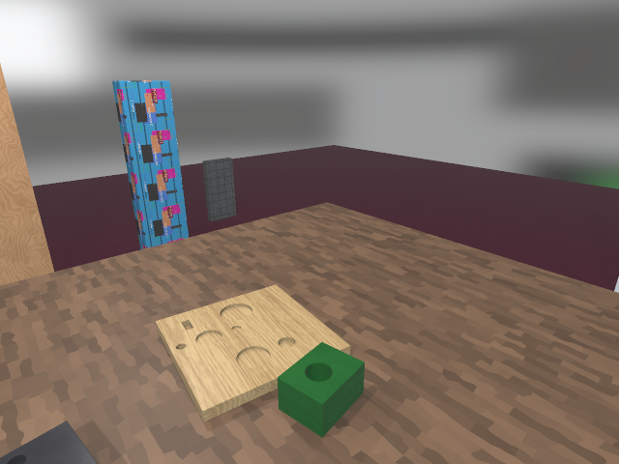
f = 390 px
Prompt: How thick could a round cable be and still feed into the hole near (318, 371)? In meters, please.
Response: 0.030 m

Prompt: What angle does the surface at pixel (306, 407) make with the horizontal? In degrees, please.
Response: 90°

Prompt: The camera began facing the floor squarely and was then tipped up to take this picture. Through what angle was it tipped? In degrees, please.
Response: 69°

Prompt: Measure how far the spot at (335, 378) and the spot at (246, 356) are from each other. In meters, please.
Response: 0.139 m

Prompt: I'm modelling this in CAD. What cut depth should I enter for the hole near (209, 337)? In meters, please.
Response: 0.005 m

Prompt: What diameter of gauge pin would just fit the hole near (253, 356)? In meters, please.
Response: 0.042 m

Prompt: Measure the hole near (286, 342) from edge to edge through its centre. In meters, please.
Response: 0.024 m

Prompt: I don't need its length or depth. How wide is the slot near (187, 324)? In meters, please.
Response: 0.011 m

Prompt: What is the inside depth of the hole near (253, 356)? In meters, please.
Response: 0.005 m

